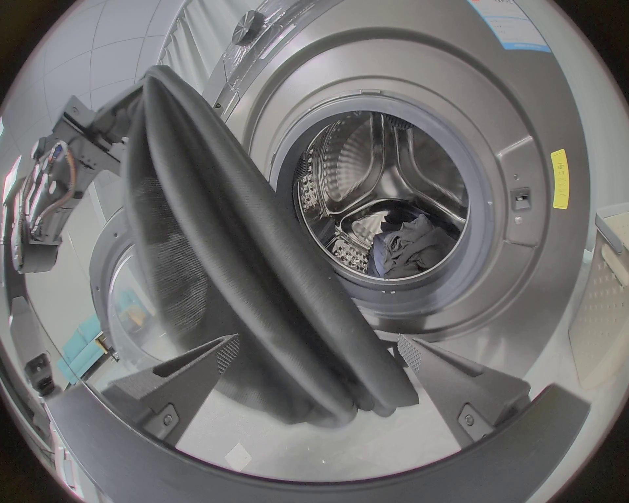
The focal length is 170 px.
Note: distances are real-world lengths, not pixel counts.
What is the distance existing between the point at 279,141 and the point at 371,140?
0.954 feet

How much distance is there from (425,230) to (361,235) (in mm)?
271

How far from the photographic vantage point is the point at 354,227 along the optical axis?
57.4 centimetres

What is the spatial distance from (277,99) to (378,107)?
137 millimetres

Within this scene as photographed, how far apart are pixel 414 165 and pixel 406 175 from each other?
3.2 centimetres

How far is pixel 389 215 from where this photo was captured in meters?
0.47

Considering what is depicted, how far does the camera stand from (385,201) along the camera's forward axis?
447 millimetres

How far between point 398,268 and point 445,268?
103mm

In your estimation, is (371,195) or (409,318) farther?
(371,195)

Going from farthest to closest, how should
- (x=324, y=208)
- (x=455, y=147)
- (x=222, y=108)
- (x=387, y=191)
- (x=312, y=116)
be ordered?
(x=324, y=208)
(x=387, y=191)
(x=222, y=108)
(x=312, y=116)
(x=455, y=147)

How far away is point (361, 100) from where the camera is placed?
0.13 meters

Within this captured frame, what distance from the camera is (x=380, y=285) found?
0.32 meters

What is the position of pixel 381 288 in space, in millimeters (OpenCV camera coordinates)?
(129, 74, 315)

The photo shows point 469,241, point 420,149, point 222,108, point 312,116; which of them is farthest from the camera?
point 420,149

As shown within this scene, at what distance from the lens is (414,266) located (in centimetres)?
30.7

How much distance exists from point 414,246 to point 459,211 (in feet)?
0.65

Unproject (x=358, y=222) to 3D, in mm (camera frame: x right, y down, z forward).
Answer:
(146, -98, 554)

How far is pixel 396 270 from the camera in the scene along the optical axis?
1.054ft

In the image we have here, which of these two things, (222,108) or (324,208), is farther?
(324,208)

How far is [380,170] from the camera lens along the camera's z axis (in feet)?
1.31

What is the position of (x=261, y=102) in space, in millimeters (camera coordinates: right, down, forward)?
(-76, -212, 187)

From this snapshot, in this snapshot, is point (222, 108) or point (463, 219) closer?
point (222, 108)

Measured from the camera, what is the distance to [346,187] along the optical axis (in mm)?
504
